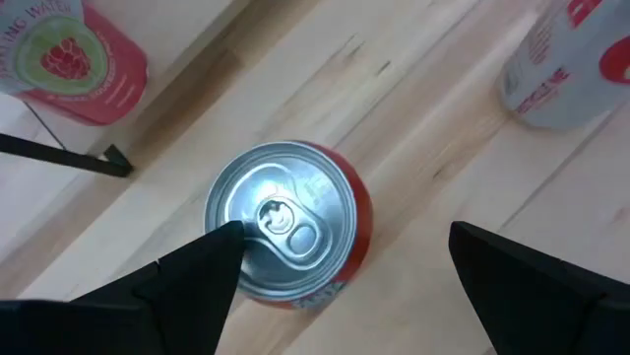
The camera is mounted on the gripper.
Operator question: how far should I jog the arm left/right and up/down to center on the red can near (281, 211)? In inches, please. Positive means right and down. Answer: (-1, 0)
